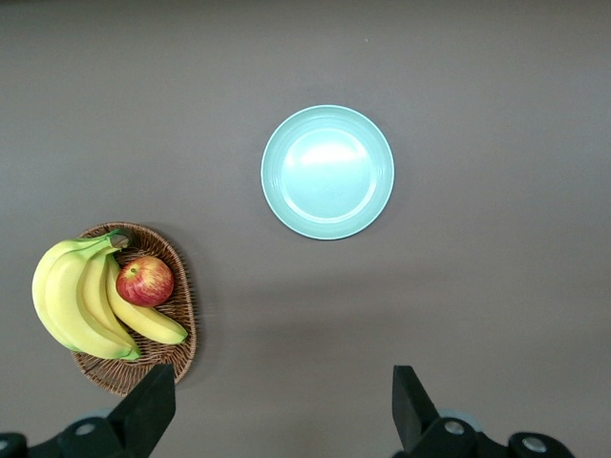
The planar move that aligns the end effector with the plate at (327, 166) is 3.9 cm to the right and 12.8 cm up.
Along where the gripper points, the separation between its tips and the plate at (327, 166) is 41.5 cm.
